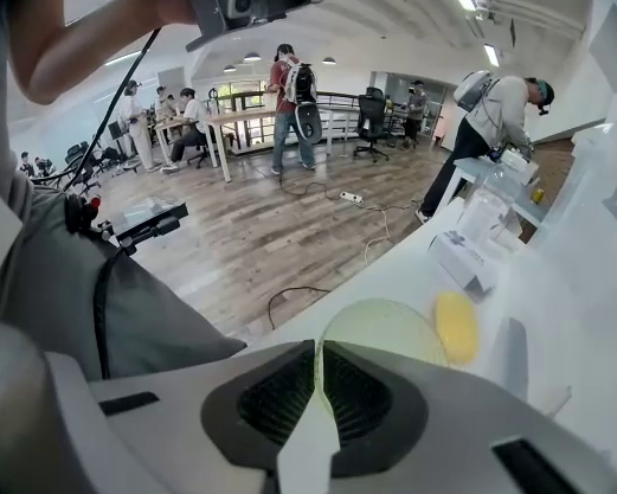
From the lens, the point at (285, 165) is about 241 cm away.
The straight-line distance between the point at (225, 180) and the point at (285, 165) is 84 cm.
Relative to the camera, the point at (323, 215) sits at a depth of 161 cm.
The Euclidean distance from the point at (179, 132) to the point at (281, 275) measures 302 cm.
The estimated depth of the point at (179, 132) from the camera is 230 cm.
